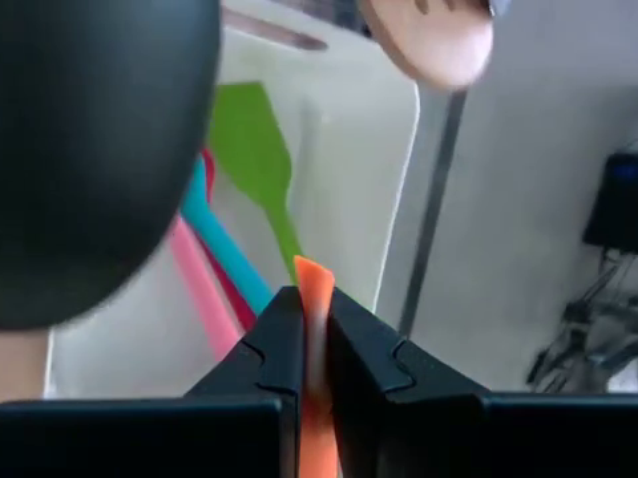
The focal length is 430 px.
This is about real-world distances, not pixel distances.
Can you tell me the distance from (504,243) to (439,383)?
2.026 metres

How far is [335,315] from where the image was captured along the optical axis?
0.088 meters

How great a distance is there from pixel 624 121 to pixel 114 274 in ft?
8.866

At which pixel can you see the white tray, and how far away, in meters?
(366, 199), 0.210 meters

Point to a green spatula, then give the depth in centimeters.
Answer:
(259, 165), 23.0 centimeters

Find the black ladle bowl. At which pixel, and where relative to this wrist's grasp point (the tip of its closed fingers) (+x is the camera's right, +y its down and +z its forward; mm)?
(27, 146), offset (-55, -35, -33)

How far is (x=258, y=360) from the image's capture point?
6.8 centimetres

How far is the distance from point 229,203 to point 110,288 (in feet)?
0.444

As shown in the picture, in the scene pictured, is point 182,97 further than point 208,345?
No

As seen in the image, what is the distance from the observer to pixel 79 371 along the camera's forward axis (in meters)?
0.209

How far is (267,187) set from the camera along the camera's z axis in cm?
23.4

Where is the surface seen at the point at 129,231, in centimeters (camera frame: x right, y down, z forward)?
(-4.2, -0.2, 9.2)

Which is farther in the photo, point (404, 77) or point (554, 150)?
point (554, 150)

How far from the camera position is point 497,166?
5.845 feet

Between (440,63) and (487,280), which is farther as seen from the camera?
(487,280)

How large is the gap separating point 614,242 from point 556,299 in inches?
14.84

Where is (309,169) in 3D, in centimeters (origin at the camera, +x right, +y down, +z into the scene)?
(-0.6, -3.9, 24.0)

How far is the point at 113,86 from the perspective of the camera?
84 mm

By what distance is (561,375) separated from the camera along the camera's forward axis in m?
2.515

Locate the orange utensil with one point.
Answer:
(314,295)

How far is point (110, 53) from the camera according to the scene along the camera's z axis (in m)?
0.082
